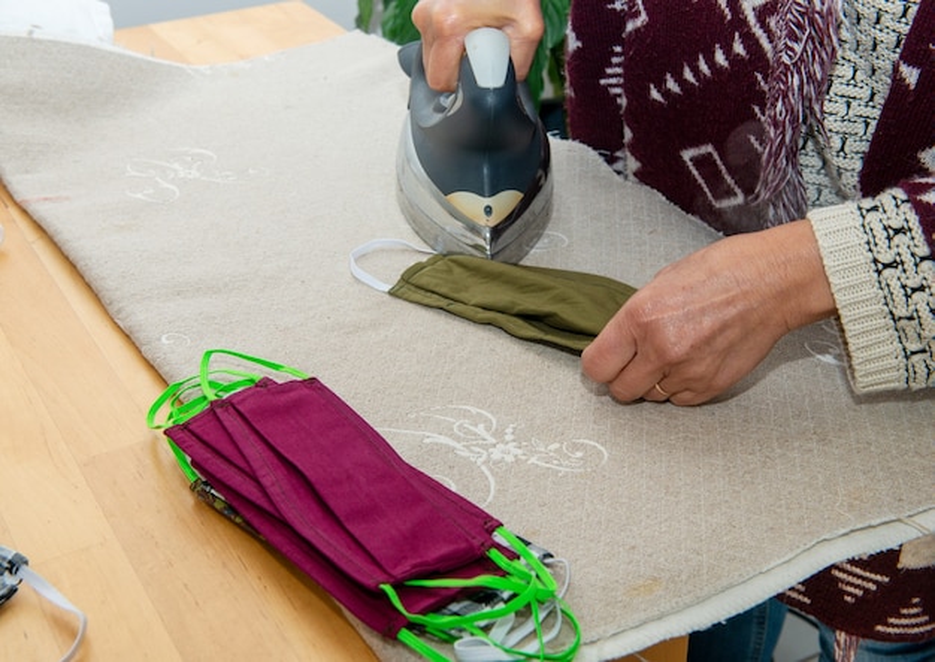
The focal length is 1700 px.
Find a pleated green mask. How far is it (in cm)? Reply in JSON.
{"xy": [513, 298], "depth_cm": 114.4}
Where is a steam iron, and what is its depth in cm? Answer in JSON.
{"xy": [474, 157], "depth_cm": 116.4}
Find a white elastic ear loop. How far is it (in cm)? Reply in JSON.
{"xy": [377, 247], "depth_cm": 121.9}
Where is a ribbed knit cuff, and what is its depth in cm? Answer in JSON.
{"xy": [859, 299], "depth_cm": 100.0}
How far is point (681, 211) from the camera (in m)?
1.283
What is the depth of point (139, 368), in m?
1.104
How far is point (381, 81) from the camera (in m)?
1.488
